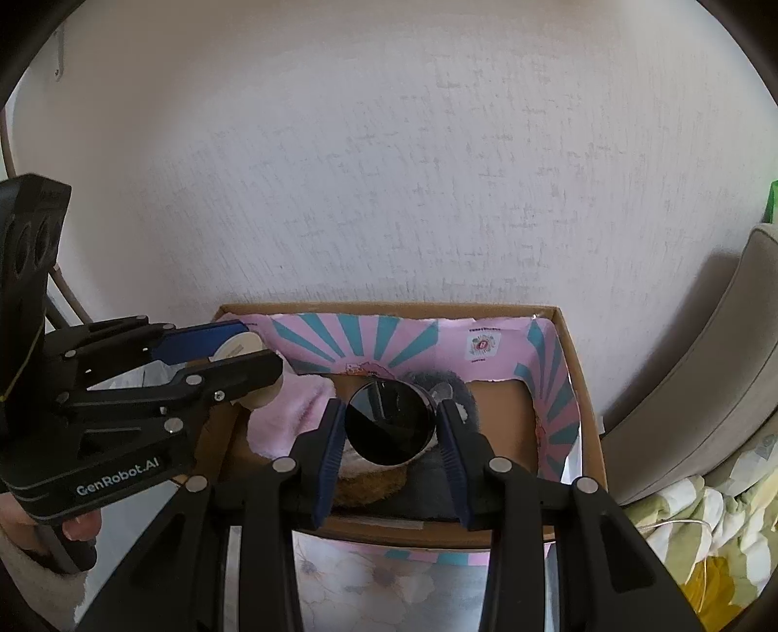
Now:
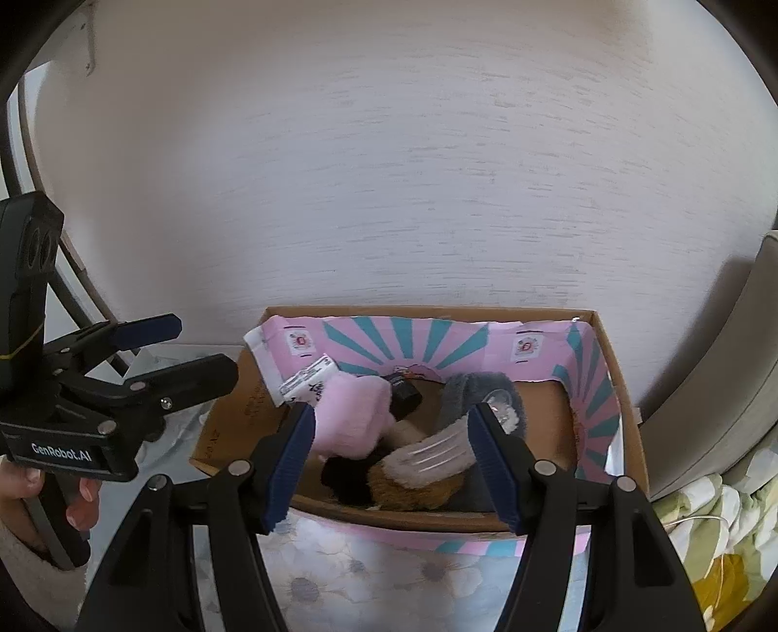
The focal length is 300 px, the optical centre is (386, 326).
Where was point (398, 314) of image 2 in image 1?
[344, 311]
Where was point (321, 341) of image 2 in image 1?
[273, 339]
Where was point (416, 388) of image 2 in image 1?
[369, 386]
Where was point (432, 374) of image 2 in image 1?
[384, 372]
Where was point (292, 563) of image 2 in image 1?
hidden
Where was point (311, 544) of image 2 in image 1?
hidden
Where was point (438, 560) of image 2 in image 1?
[388, 564]
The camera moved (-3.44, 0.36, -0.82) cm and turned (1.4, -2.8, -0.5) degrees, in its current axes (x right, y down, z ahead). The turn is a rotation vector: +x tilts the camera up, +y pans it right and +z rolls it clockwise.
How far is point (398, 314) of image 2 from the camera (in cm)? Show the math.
In image 1: (344, 311)
Lens distortion: small
With the camera's turn undone = (344, 311) rotated by (-1.4, 2.8, 0.5) degrees = (359, 318)
Disparity in x = 359 − 398 = -39 px
Pixels from centre = 359 − 386 = -27 px
Depth = (focal length × move right − pixels from centre × move ahead) / disparity = (300 × (-3.44) − (-27) × (-0.82)) / (-39) = (-1032 − 22.14) / (-39) = -1054.14 / (-39) = 27.0 cm
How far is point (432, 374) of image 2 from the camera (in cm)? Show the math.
In image 1: (384, 372)
Lens distortion: small
With the camera's turn undone = (384, 372) rotated by (-1.4, 2.8, 0.5) degrees = (398, 380)
Disparity in x = 398 − 432 = -34 px
Pixels from centre = 398 − 386 = 12 px
Depth = (focal length × move right − pixels from centre × move ahead) / disparity = (300 × (-3.44) − 12 × (-0.82)) / (-34) = (-1032 − (-9.84)) / (-34) = -1022.16 / (-34) = 30.1 cm
